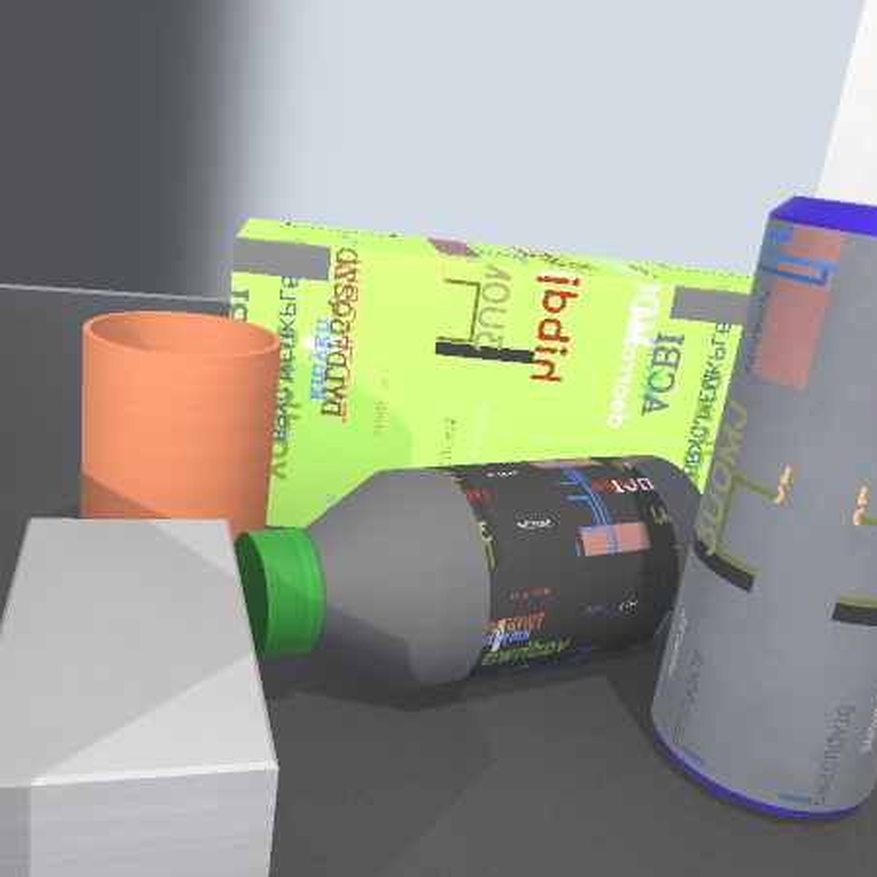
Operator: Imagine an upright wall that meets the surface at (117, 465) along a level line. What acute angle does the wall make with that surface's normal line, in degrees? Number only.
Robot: 90
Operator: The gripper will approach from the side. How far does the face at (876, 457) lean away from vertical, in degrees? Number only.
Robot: 0
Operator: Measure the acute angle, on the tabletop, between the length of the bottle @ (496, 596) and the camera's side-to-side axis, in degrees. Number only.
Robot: 28
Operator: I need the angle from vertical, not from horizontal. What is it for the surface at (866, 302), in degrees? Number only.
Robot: 0
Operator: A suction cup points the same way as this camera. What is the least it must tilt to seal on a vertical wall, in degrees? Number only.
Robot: 18
